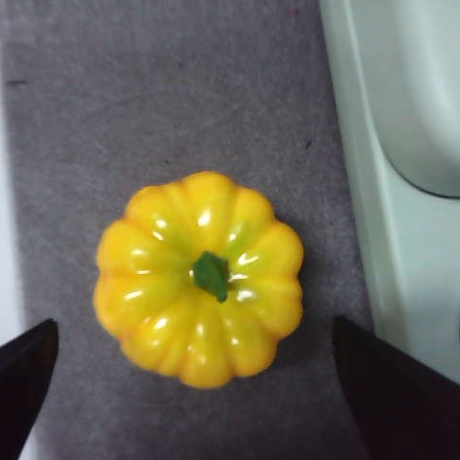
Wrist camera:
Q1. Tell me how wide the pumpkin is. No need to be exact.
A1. Maybe 0.07 m.

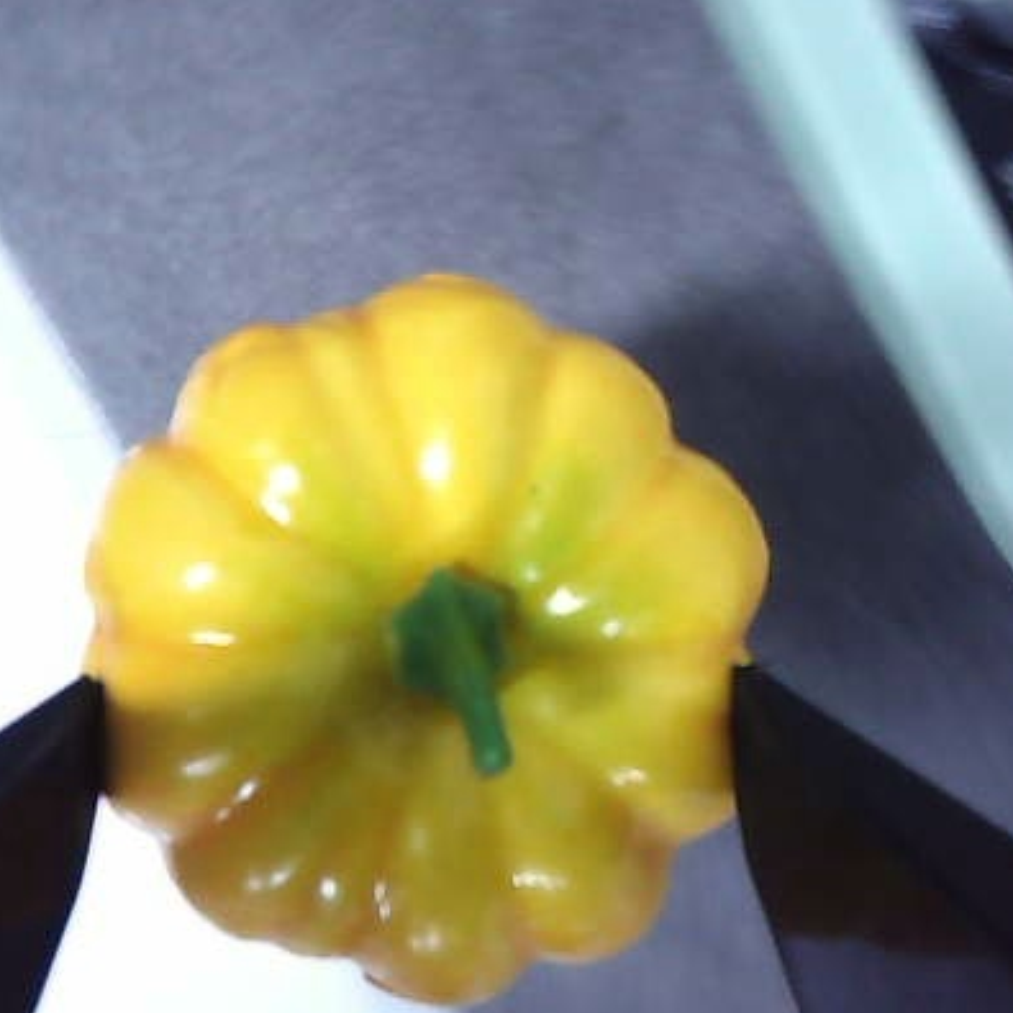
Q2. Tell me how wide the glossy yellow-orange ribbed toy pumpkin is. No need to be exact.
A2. Maybe 0.07 m.

